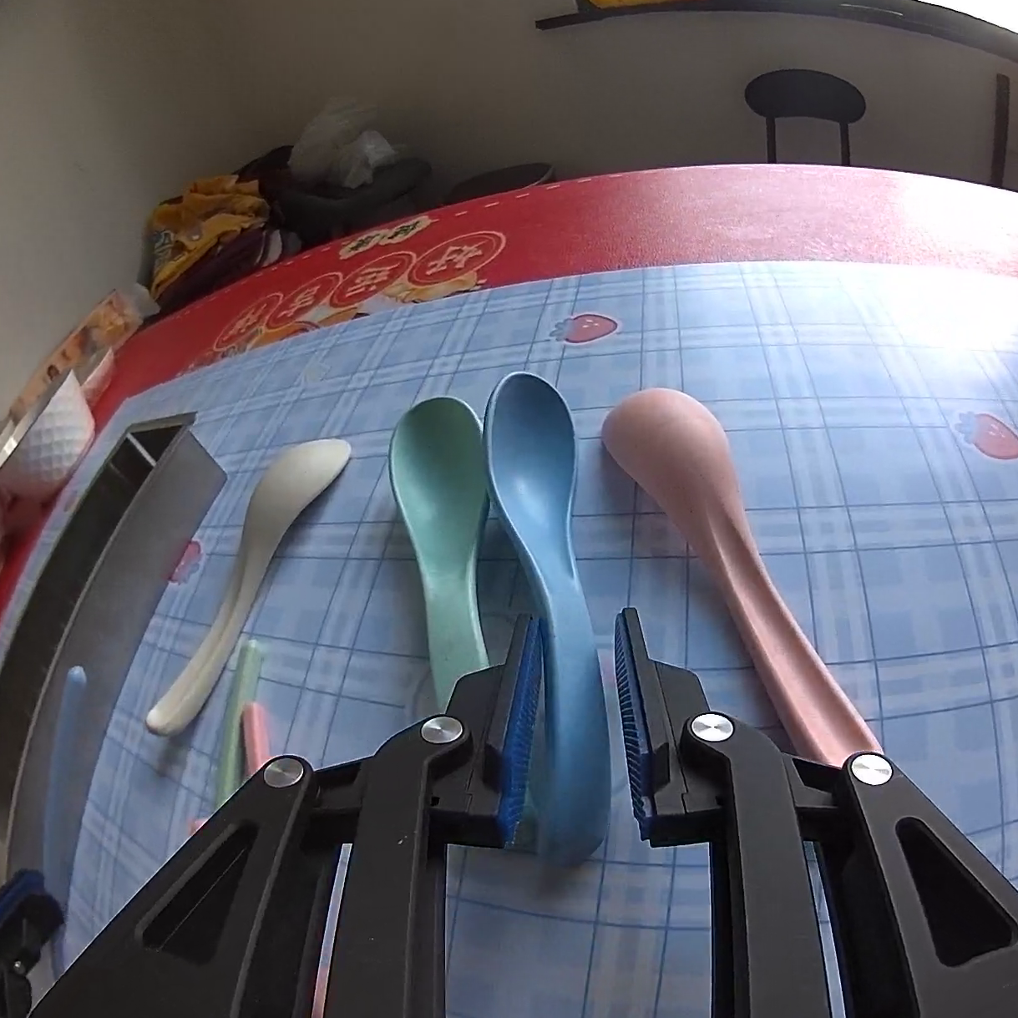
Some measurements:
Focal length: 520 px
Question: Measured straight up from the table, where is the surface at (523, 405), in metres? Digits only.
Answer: 0.024

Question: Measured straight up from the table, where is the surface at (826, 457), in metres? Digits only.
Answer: 0.000

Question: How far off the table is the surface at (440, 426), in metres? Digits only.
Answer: 0.018

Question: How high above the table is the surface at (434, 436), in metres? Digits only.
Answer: 0.017

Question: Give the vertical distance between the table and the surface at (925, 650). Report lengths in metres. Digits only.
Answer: 0.000

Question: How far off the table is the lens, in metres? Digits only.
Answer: 0.127

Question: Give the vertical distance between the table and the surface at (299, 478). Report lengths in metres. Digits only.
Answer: 0.015

